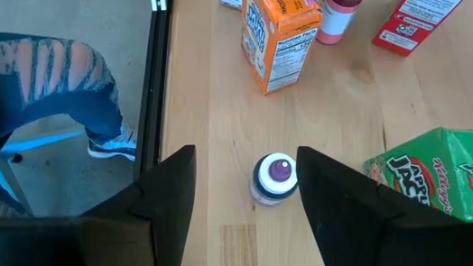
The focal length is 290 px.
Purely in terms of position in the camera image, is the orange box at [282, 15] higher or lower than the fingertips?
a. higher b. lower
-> a
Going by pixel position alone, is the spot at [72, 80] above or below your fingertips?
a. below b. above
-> b
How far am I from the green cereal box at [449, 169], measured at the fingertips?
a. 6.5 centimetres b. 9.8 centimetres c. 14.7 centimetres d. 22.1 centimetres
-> c
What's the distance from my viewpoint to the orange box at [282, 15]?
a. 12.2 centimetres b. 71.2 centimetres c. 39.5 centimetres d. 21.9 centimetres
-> d
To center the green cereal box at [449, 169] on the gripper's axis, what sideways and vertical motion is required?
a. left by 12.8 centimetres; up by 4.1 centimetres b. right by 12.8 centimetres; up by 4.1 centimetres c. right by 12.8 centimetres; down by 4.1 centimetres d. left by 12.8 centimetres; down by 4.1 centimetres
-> c
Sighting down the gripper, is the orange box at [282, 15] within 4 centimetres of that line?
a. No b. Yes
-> a
